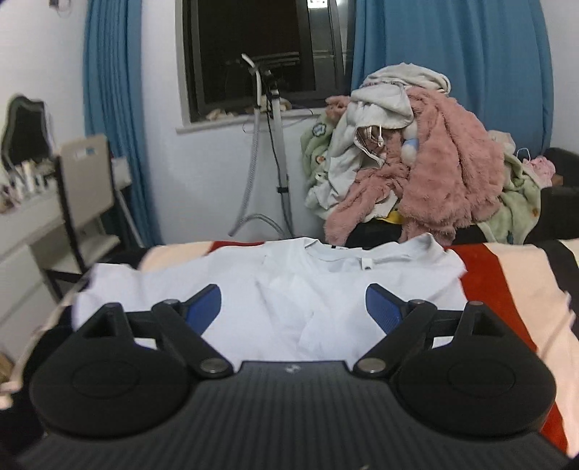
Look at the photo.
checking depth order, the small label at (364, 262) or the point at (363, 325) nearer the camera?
the point at (363, 325)
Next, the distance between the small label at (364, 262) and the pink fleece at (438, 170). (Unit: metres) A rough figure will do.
~0.58 metres
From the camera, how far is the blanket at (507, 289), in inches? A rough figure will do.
~12 inches
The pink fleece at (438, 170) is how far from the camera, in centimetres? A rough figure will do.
~77 centimetres
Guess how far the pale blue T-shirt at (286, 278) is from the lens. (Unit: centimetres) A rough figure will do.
~35 centimetres
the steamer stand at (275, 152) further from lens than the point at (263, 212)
no
